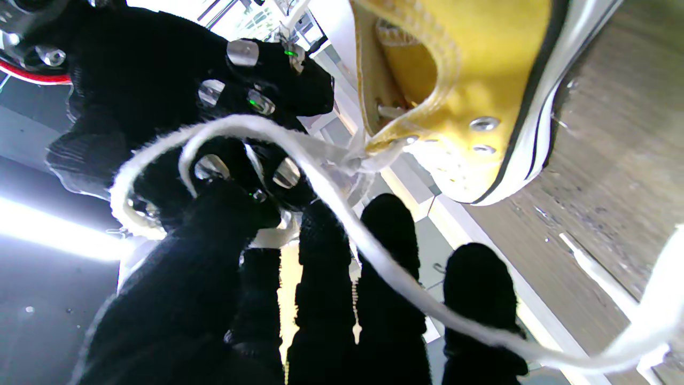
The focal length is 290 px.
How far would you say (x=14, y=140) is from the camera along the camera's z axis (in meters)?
2.365

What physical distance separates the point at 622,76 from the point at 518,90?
44 millimetres

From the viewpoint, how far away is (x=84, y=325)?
2.570 meters

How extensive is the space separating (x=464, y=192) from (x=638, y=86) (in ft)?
0.333

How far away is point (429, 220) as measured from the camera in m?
0.579

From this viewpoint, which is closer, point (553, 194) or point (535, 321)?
point (553, 194)

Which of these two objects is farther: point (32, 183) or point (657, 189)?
point (32, 183)

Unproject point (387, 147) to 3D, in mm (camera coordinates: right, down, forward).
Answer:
(22, -24, 116)

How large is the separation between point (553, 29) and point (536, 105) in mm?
39

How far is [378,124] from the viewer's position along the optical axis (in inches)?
4.59

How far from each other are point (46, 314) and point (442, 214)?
10.743ft

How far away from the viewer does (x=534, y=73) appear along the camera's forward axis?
0.072 metres

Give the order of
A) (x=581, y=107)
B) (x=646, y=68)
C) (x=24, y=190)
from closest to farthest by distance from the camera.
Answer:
1. (x=646, y=68)
2. (x=581, y=107)
3. (x=24, y=190)

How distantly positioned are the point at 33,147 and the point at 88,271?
1.159 m

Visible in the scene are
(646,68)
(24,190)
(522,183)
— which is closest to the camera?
(646,68)

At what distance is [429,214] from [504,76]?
539mm

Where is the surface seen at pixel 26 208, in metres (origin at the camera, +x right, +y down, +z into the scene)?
(-2.473, 0.009, 2.327)

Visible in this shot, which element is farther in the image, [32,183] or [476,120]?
[32,183]

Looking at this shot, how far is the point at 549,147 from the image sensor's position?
15.3 centimetres

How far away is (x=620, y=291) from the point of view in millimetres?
177

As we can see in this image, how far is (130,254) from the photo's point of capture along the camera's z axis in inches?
38.17

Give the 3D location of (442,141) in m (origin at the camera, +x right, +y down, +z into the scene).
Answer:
(0.044, -0.026, 0.115)

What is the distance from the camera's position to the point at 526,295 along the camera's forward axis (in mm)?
408
